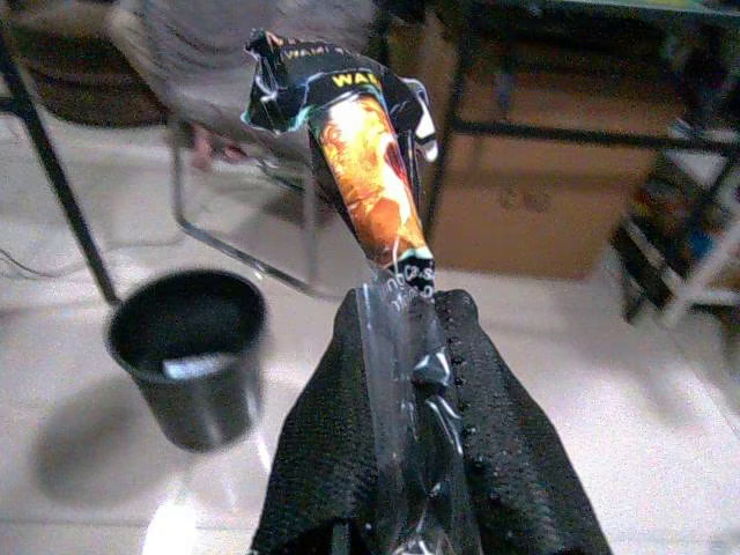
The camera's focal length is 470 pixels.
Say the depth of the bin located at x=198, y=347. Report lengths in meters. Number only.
0.920
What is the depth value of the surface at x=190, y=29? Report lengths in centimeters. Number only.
101.8
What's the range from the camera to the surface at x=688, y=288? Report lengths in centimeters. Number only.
108.3
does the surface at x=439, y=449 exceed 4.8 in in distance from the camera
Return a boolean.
false
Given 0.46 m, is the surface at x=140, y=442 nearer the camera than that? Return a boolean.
false
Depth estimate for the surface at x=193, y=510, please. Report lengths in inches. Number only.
30.7
